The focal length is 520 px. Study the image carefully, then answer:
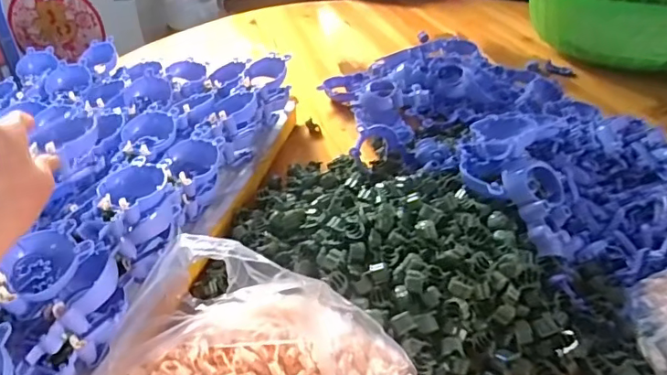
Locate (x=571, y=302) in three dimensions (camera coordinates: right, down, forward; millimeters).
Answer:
(191, 91, 468)

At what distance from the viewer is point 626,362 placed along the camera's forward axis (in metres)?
0.43

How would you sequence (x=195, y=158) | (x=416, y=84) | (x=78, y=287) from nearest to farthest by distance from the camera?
1. (x=78, y=287)
2. (x=195, y=158)
3. (x=416, y=84)

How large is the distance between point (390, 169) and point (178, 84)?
31.6 centimetres

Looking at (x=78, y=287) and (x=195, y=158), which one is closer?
(x=78, y=287)

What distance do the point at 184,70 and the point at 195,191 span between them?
0.871 feet

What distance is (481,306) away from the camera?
0.44 m

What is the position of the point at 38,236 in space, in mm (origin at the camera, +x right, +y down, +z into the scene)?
(-243, 40, 402)

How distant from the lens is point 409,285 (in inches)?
17.10

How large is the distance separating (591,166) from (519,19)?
1.947ft

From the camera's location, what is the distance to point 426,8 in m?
1.15

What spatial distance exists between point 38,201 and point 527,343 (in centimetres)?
37.1

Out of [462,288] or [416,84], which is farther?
[416,84]

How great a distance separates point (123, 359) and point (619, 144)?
50.5 centimetres

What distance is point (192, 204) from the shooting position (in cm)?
52.4

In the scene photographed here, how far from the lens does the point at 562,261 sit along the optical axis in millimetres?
469

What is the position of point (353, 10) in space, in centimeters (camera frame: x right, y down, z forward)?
(4.0, -39.9, 114.2)

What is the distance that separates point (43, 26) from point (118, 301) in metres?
1.62

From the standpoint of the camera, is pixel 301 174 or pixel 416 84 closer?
pixel 301 174

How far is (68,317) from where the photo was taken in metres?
0.37

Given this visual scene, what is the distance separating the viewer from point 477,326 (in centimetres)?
44.0

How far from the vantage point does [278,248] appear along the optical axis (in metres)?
0.51

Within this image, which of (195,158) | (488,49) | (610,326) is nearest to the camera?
(610,326)
